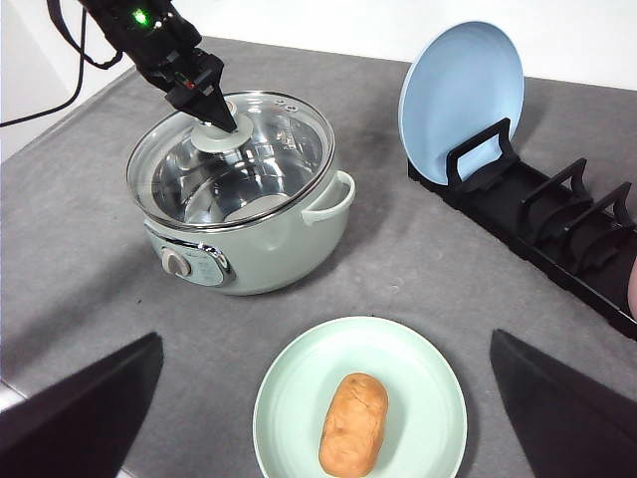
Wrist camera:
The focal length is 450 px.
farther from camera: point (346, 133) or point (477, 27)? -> Point (346, 133).
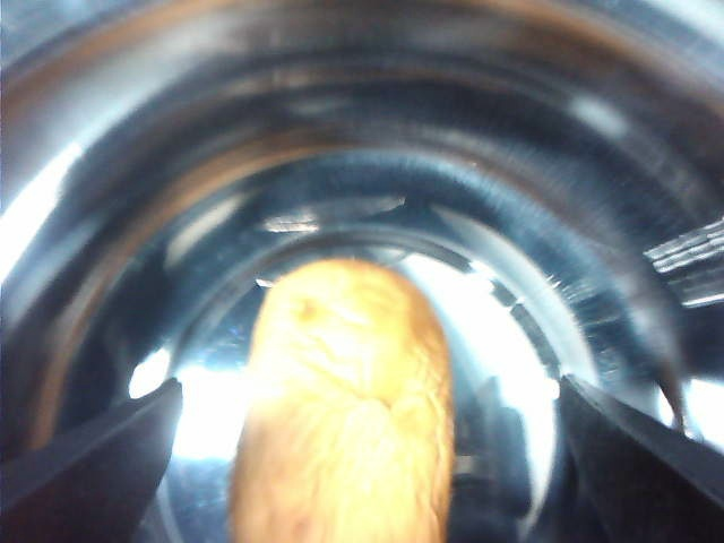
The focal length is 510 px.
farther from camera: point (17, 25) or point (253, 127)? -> Point (253, 127).
